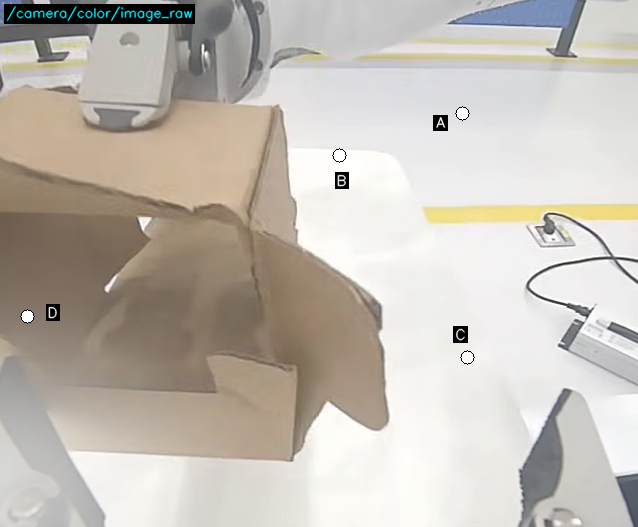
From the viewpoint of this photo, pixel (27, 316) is fourteen centimetres away.
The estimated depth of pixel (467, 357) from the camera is thirty-seven centimetres.
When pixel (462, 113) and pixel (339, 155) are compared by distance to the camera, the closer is pixel (339, 155).
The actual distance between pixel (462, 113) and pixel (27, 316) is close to two hundred forty-nine centimetres.
